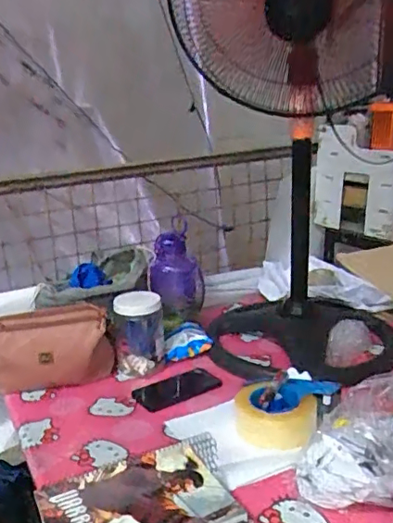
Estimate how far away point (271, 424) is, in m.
0.837
